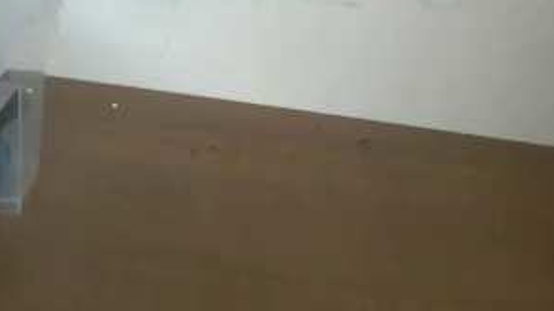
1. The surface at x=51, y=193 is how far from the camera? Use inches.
17.0 inches
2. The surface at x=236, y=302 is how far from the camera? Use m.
0.368 meters
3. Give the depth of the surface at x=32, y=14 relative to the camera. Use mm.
355 millimeters
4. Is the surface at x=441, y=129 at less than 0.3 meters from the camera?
no
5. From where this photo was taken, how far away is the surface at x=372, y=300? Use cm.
39.1 centimeters
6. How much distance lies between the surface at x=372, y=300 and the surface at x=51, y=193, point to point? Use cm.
23.6 centimeters
